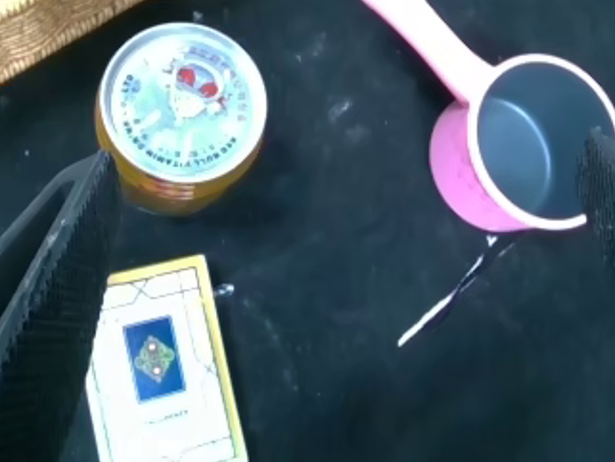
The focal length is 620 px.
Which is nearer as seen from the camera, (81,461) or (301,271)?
(81,461)

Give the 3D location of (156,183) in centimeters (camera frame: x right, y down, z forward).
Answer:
(-5.4, -1.7, 22.0)

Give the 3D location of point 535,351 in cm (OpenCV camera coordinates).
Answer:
(12.5, 6.6, 34.6)

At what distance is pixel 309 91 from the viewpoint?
323 millimetres

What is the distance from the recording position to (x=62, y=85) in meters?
0.290

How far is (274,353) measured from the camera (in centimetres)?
30.6

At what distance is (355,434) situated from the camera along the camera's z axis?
1.028 feet

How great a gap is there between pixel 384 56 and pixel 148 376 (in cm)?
20.4

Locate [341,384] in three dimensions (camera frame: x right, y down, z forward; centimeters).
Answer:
(1.7, 7.5, 31.4)

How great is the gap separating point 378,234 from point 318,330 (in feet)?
0.192

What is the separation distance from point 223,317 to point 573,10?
0.922 feet

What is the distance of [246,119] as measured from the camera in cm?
22.7

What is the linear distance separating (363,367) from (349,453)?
41mm

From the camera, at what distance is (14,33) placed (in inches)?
9.73

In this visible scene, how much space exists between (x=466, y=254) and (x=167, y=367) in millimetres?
167

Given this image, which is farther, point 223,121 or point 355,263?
point 355,263

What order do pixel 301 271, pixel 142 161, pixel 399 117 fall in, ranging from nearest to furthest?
pixel 142 161 → pixel 301 271 → pixel 399 117

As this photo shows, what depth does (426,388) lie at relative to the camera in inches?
12.84

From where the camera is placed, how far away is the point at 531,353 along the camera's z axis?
13.58 inches

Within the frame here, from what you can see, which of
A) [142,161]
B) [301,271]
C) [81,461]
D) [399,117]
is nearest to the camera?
[142,161]

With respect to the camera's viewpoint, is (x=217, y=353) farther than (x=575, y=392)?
No

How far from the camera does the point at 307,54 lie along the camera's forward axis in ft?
1.063

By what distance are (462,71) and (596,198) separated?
188 mm
